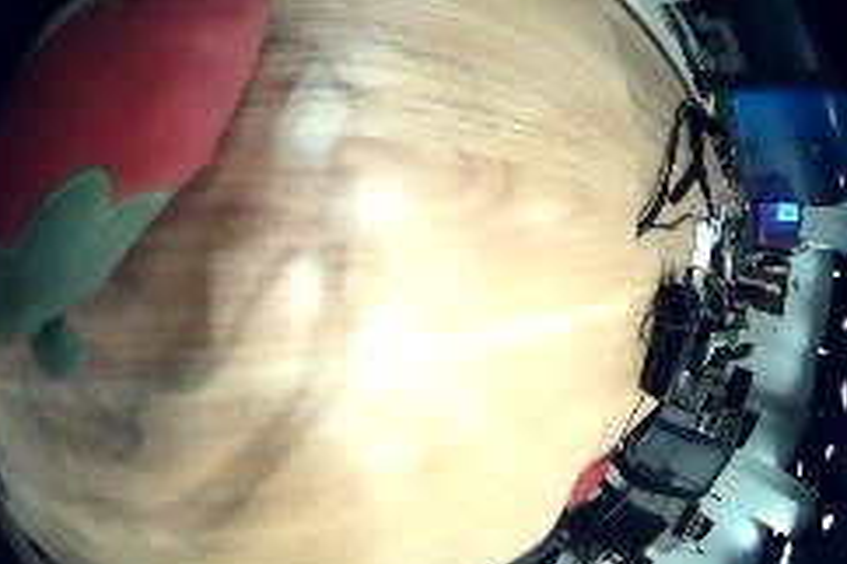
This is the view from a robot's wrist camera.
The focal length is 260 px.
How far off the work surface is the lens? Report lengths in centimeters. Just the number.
9.2
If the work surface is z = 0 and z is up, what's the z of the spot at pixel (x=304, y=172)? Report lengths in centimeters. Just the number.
0.0
